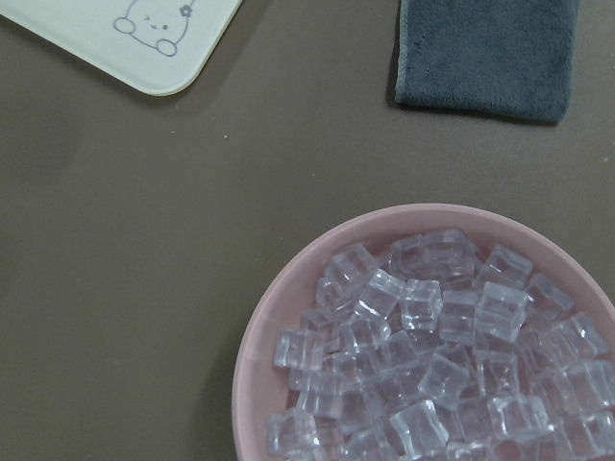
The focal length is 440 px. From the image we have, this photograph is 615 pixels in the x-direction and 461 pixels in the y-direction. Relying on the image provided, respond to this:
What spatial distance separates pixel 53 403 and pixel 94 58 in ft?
0.89

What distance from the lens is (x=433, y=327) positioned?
26.5cm

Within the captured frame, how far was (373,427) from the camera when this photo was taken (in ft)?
0.88

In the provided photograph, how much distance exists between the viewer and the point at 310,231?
0.33 meters

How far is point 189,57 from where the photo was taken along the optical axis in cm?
35.2

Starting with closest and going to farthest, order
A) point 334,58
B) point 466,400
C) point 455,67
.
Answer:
point 466,400 < point 455,67 < point 334,58

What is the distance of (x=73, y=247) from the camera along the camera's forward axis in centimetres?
34.6

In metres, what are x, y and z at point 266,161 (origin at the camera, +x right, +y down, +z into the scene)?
(-0.032, -0.052, 0.340)

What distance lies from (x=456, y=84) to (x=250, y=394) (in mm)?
251

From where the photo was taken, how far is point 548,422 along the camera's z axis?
0.787 feet

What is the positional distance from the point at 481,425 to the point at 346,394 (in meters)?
0.08

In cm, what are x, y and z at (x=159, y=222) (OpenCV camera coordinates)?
(-11.5, -0.5, 34.3)

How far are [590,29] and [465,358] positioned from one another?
262 mm

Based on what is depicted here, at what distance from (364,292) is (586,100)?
0.22 metres

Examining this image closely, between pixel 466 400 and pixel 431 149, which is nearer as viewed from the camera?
pixel 466 400

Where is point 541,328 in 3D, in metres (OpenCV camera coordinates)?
(0.129, 0.055, 0.245)

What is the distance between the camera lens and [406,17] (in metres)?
0.33

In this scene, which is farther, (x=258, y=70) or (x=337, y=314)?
(x=258, y=70)

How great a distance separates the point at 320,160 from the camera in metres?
0.34

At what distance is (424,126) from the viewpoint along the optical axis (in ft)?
1.09

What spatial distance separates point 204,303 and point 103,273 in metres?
0.08

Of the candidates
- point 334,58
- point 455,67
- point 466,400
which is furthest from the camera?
point 334,58

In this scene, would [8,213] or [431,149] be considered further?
[8,213]
